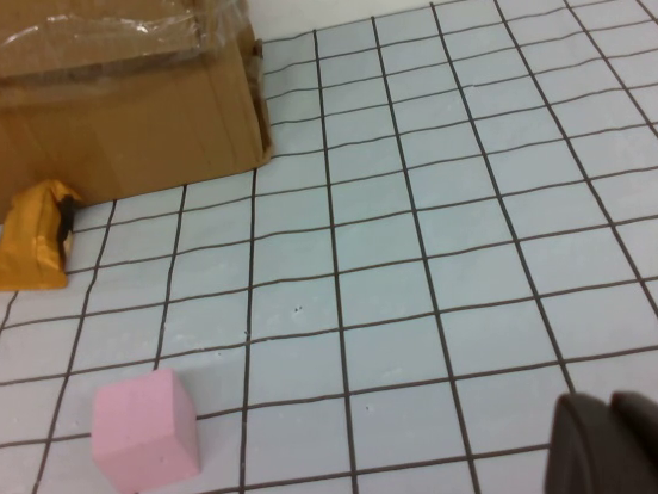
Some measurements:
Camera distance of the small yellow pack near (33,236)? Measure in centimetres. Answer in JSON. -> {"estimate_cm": 42.8}
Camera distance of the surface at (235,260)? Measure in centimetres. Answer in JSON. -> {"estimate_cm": 44.5}
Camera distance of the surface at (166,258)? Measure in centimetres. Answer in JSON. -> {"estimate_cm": 45.6}
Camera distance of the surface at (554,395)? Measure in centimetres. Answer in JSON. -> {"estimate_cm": 34.6}
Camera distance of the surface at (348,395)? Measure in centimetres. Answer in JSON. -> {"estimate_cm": 36.2}
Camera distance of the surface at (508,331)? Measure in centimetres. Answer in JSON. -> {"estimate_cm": 37.7}
